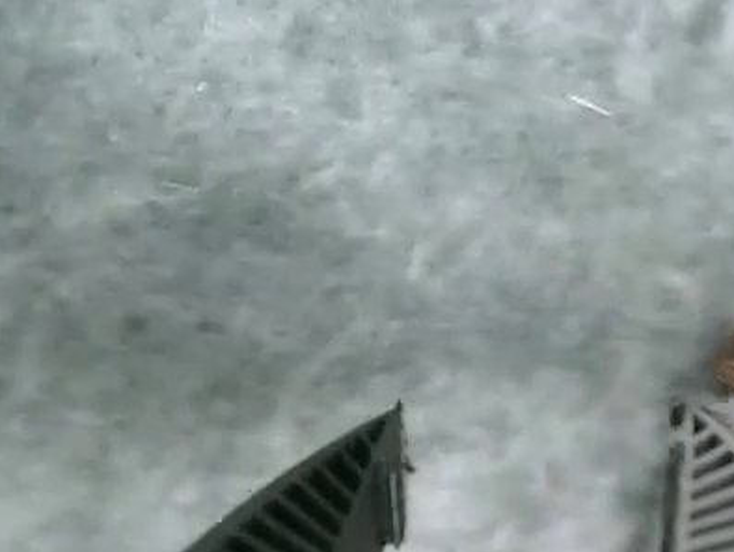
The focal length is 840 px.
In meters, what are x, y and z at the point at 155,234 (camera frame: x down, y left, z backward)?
(-0.007, 0.036, -0.149)

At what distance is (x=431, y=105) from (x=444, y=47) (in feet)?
0.03

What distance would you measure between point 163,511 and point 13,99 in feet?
0.25

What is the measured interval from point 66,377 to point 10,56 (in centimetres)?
5.6

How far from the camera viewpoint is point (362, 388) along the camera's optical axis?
145 mm

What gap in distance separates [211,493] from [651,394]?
0.08 meters

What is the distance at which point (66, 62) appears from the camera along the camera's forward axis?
0.15 metres

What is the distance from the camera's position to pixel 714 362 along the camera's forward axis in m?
0.14

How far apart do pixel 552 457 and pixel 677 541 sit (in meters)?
0.05

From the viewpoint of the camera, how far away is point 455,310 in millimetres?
144

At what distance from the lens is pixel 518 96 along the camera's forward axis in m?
0.15

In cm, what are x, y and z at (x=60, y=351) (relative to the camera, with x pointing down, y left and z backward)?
(1.3, 5.2, -14.9)

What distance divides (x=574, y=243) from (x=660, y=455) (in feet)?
0.13

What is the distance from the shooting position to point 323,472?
4.56 inches

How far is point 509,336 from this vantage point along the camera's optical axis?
14.3cm

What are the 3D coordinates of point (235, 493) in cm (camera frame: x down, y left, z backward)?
(3.7, 2.3, -14.5)

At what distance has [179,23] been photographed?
5.95 inches

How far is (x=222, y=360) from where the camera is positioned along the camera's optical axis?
14.7 centimetres
